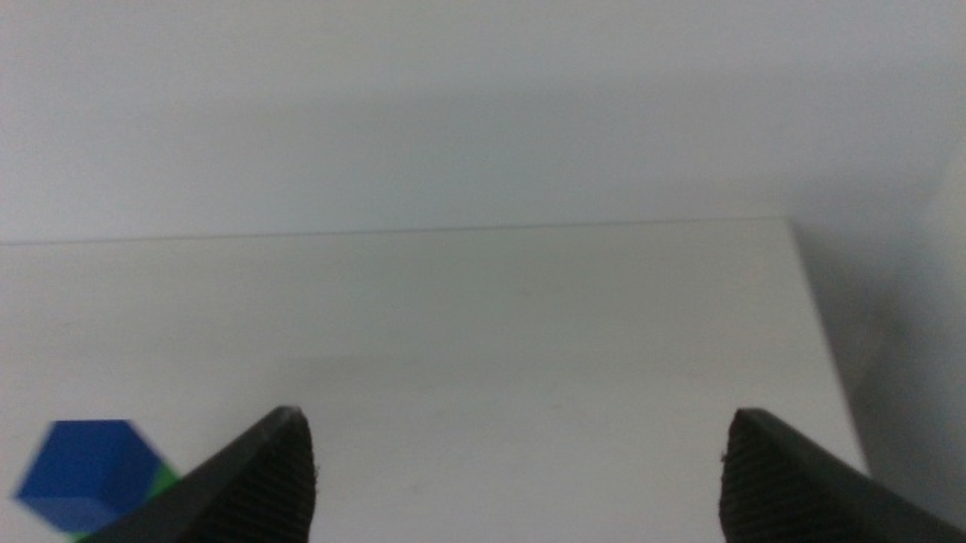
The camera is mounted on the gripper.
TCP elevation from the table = 38.4 centimetres
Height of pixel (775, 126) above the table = 11.3 centimetres
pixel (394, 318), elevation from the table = 0.0 centimetres
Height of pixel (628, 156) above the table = 8.8 centimetres
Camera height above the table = 49.2 centimetres
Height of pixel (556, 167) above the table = 7.8 centimetres
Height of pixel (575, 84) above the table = 16.9 centimetres
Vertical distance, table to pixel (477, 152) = 10.1 centimetres
